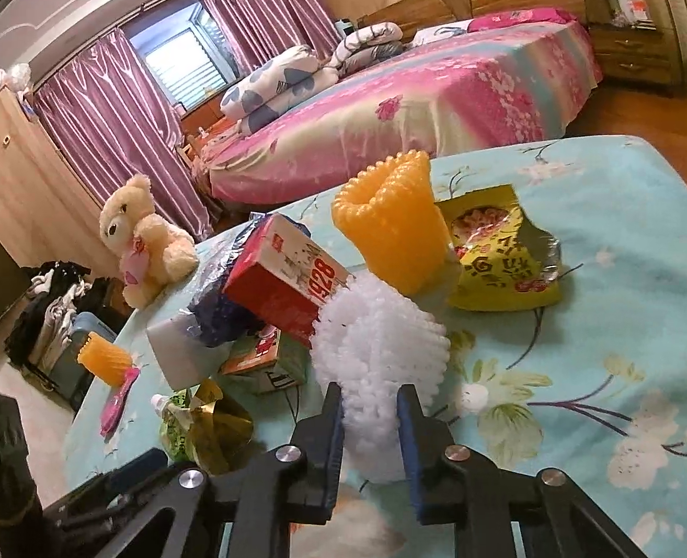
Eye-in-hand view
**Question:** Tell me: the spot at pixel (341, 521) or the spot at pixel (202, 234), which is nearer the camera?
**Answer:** the spot at pixel (341, 521)

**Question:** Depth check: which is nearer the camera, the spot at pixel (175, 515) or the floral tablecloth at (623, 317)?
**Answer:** the spot at pixel (175, 515)

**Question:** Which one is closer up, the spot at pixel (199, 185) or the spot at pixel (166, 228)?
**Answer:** the spot at pixel (166, 228)

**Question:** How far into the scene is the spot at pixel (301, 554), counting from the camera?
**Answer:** roughly 0.103 m

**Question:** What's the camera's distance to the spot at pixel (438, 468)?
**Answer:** roughly 0.067 m

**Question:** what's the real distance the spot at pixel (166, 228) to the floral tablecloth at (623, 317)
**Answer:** roughly 0.533 m

